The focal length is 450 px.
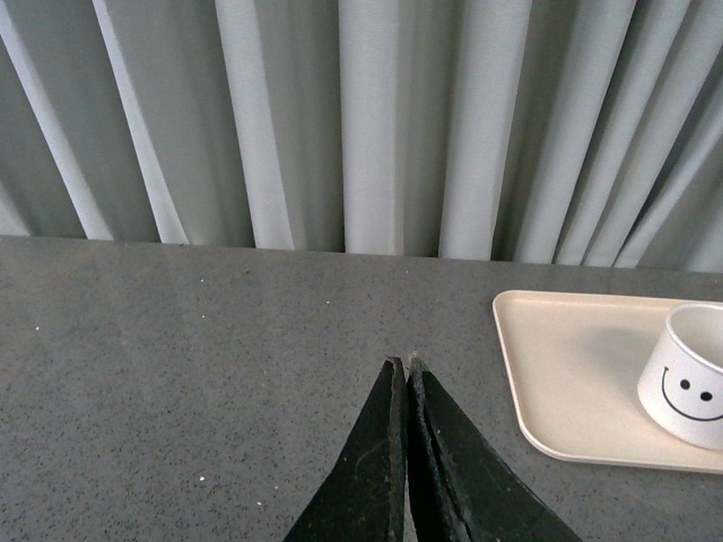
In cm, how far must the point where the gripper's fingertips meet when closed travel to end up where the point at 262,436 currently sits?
32.1

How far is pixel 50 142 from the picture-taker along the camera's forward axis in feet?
1.915

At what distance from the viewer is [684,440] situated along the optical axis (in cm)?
38.6

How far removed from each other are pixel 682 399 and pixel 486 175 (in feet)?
1.033

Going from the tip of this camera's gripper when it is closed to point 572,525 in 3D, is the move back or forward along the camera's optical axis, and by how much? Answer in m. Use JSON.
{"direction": "forward", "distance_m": 0.222}

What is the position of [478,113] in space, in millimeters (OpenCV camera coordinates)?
(135, -189, 517)

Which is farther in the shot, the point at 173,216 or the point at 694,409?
the point at 173,216

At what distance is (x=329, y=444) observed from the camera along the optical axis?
380 millimetres

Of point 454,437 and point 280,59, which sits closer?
point 454,437

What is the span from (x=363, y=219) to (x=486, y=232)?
16.8 cm

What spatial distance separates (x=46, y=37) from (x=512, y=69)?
20.73 inches

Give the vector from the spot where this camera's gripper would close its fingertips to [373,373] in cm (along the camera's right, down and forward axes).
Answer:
(0.4, 7.4, 35.0)

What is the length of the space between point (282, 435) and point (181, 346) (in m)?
0.172

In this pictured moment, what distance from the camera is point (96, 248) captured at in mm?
668

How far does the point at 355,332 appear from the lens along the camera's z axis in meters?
0.506

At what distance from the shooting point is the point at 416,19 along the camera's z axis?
0.477 meters

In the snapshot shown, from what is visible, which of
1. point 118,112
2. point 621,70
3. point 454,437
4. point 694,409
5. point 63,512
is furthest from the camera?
point 118,112

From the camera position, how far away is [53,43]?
0.520 metres

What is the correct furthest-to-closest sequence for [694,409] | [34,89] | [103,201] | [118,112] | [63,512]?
[103,201], [118,112], [34,89], [694,409], [63,512]

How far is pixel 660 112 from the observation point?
0.484 m

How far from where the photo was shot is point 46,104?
0.547 metres

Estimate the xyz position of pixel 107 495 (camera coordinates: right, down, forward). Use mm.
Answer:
(-193, 166, 341)

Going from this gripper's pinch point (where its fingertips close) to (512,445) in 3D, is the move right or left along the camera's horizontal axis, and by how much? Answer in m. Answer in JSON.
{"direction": "right", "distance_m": 0.120}

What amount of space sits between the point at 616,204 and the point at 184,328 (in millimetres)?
543

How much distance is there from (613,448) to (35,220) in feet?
2.712

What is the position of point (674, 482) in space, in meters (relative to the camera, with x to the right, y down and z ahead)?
(0.250, 0.163, 0.355)

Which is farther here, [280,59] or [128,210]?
[128,210]
